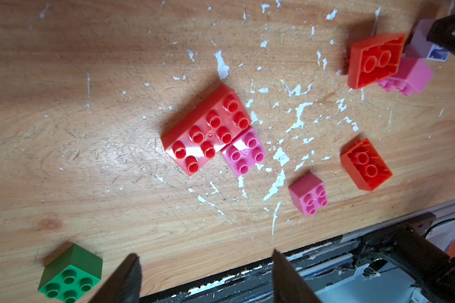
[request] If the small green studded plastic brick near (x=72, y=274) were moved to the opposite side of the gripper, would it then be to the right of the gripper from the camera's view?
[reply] yes
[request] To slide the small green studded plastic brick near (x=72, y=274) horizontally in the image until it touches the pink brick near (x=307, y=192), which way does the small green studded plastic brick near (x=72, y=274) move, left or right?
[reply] right
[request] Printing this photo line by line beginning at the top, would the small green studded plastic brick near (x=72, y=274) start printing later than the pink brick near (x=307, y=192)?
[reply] yes
